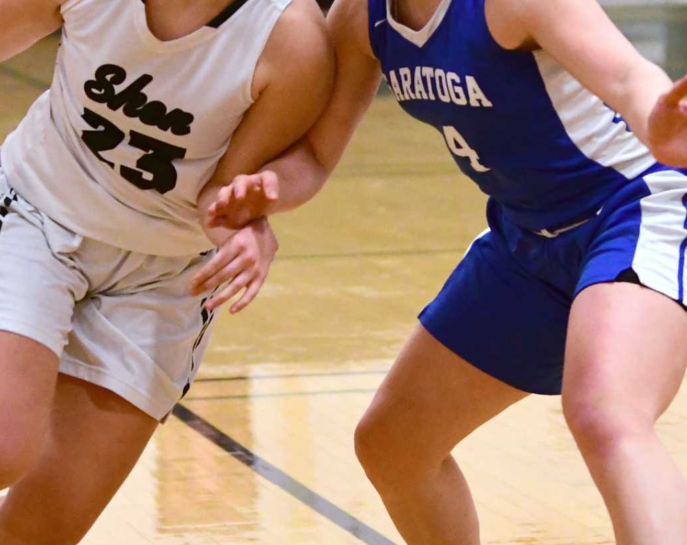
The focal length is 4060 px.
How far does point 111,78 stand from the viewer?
611cm

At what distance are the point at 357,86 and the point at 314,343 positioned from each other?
16.2 ft

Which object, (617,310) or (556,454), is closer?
(617,310)

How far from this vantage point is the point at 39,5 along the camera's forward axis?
623 cm

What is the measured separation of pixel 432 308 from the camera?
6207 millimetres

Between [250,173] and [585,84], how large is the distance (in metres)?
0.85

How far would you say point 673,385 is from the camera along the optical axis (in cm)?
531

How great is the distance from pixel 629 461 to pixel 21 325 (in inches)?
47.3

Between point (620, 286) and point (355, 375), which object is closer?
point (620, 286)

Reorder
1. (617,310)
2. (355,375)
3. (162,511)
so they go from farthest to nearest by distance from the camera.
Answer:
(355,375) → (162,511) → (617,310)

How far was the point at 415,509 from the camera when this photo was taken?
6.28 m

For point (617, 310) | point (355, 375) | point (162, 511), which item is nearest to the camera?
point (617, 310)

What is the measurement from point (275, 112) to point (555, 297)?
0.52m

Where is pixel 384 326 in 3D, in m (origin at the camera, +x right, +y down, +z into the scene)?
(0.12, 0.15, 11.49)

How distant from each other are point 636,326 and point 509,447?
12.5 ft

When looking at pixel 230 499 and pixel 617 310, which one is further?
pixel 230 499

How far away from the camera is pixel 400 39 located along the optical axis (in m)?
5.91

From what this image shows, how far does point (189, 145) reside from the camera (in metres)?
6.10

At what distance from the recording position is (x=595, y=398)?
5136 millimetres

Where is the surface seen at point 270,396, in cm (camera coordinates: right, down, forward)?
(-18, 31, 1000)

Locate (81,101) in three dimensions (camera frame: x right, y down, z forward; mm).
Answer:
(-401, -262, 6196)

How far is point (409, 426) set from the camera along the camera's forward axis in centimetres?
613

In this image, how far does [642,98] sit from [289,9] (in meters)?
1.10
